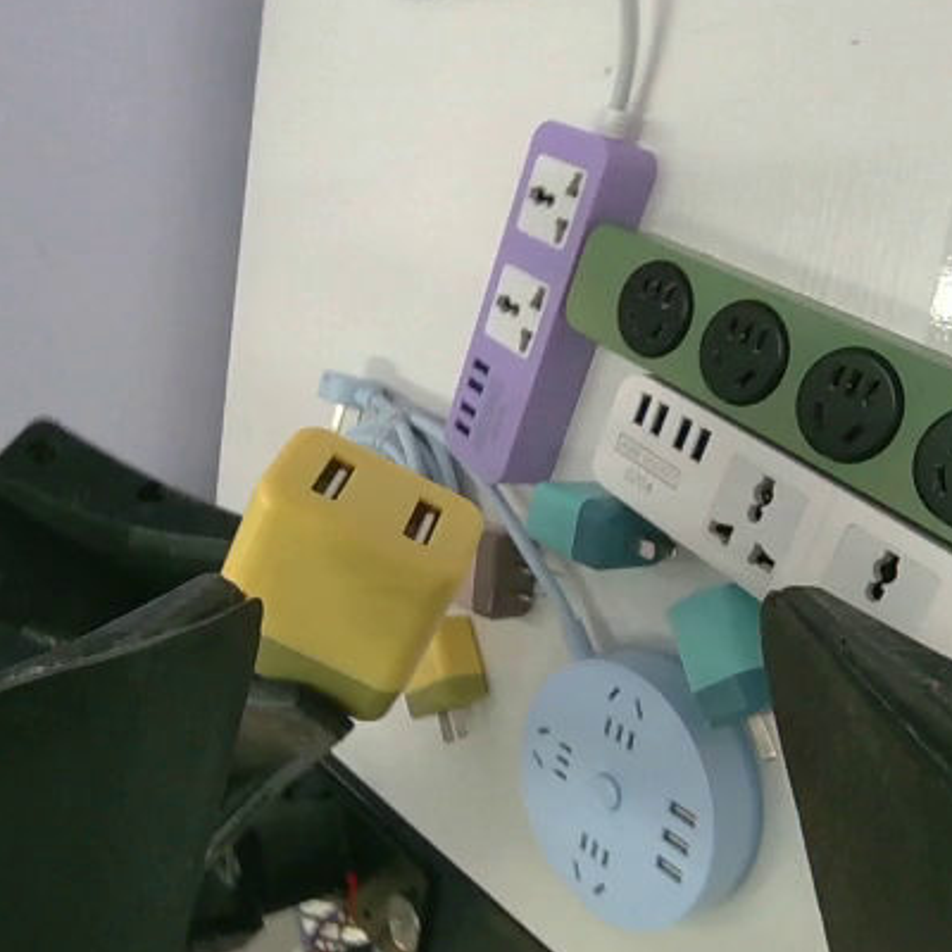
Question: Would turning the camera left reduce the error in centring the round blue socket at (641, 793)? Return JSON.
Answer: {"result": "no"}

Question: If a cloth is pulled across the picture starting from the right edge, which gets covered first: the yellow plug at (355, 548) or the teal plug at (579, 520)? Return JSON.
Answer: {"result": "the teal plug"}

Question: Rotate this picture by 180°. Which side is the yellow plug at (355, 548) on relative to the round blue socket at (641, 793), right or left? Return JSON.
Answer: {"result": "right"}

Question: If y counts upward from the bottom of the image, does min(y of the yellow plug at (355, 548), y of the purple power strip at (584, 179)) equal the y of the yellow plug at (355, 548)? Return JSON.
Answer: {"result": "yes"}

